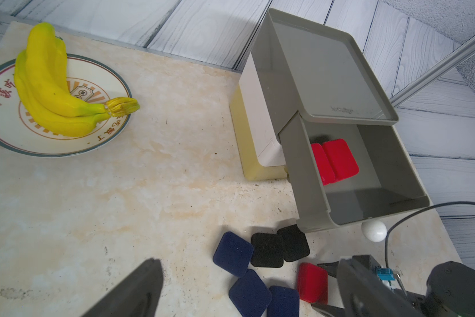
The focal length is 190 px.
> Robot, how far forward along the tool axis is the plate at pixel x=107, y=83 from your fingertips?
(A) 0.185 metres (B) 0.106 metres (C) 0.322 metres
(C)
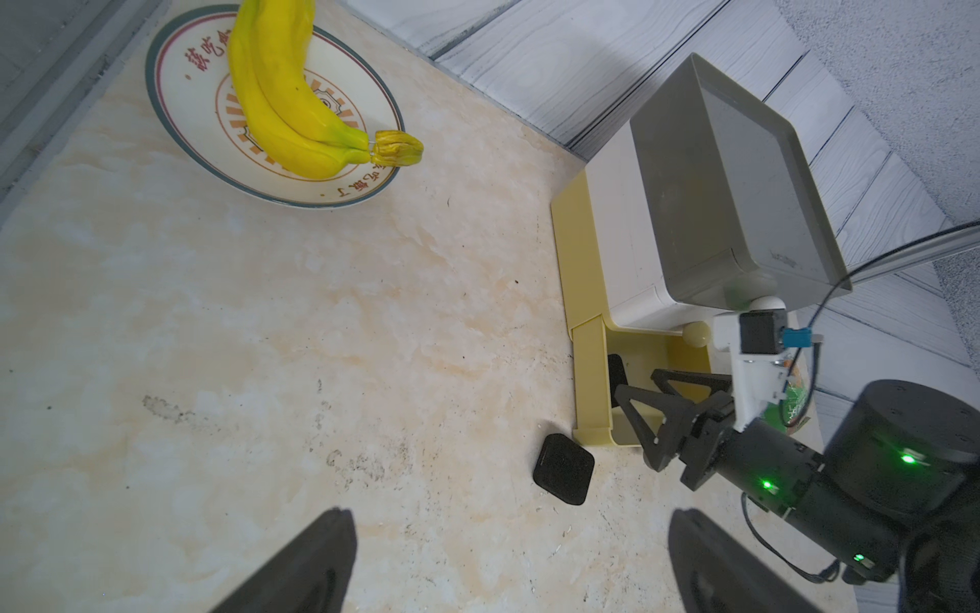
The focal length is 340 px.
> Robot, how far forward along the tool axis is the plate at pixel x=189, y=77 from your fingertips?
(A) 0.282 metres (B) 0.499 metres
(A)
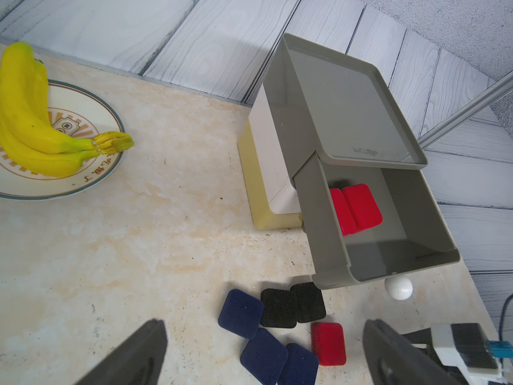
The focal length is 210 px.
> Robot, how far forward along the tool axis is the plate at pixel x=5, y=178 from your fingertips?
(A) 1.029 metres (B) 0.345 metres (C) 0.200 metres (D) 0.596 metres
(C)
